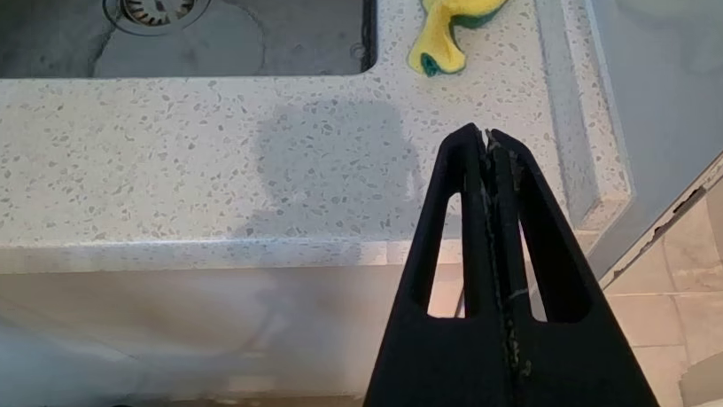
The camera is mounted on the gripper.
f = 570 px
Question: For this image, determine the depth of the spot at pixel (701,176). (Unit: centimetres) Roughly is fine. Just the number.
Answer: 19

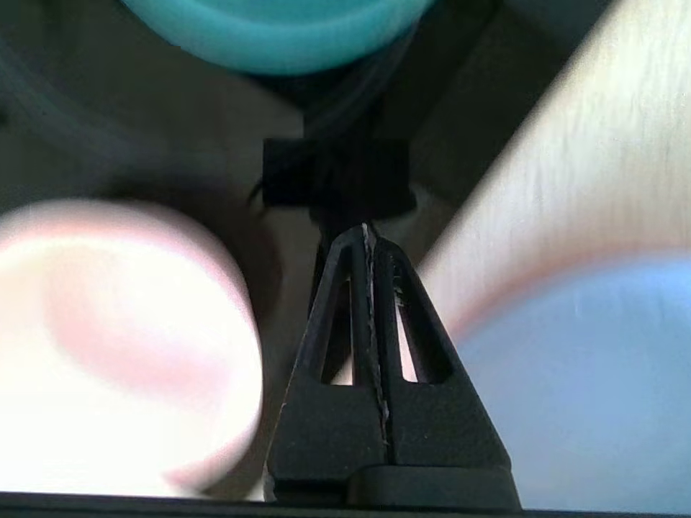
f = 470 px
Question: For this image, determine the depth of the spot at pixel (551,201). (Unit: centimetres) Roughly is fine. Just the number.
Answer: 21

